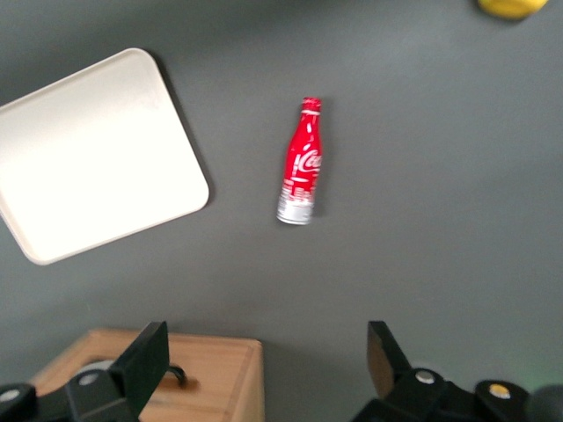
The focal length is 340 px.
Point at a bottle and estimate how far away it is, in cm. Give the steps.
Position in the image: (303, 158)
Edge pixels: (292, 224), (314, 98)
Size in the image = sqrt((314 - 292)^2 + (224 - 98)^2) = 128 px
Physical size: about 18.5 cm
Depth = focal length * physical size / size in the image = 340 * 18.5 / 128 = 49.1 cm
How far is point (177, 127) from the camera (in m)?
0.538
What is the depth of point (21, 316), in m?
0.662
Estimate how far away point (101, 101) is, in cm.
54.0
